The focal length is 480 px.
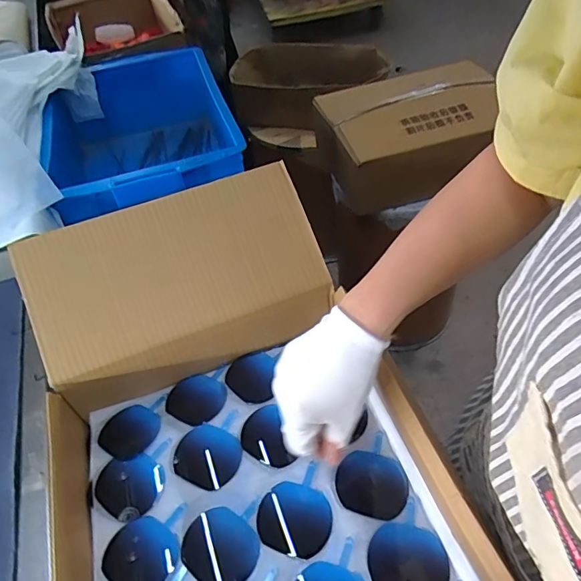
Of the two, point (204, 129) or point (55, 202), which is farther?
point (204, 129)

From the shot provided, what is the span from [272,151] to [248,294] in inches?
45.25

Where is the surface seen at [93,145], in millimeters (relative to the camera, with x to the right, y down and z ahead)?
(-401, -295, 973)

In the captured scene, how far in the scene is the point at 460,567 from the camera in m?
0.37

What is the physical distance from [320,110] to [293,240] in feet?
2.24

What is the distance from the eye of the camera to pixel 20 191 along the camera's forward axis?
2.083ft

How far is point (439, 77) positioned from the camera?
1.11 metres

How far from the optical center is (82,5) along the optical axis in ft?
4.10

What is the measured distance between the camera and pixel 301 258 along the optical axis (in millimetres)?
515

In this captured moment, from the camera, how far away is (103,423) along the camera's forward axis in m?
0.49

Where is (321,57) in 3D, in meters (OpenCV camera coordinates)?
(0.101, -0.756, 1.549)

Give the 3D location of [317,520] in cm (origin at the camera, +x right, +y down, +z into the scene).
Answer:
(2.3, 19.8, 41.0)

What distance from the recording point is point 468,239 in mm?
392

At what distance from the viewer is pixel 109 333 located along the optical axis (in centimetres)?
46.4

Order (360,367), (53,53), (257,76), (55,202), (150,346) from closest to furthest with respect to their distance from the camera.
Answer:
(360,367)
(150,346)
(55,202)
(53,53)
(257,76)

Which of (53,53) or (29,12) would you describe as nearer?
(53,53)

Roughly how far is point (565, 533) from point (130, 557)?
0.42 meters

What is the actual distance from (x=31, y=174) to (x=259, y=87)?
94.5 cm

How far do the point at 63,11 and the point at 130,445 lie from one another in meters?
1.23

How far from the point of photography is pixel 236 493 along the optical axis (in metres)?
0.43

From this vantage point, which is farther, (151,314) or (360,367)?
(151,314)

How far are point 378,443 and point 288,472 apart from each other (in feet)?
0.30

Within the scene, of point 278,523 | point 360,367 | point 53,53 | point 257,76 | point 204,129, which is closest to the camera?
point 360,367
